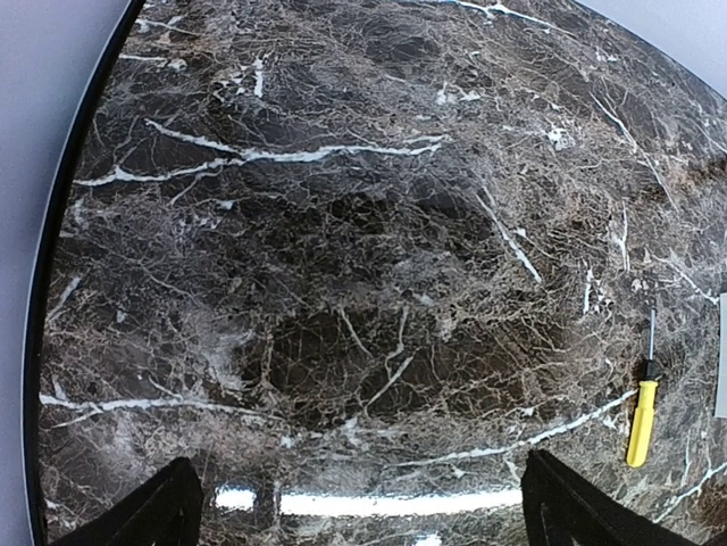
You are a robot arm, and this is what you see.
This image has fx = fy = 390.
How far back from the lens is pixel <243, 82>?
The depth is 0.269 m.
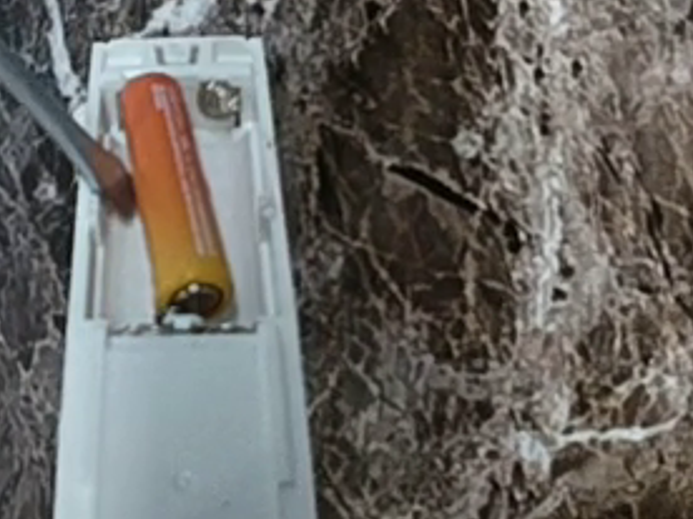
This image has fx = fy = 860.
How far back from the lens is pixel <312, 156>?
The depth is 0.154 m.
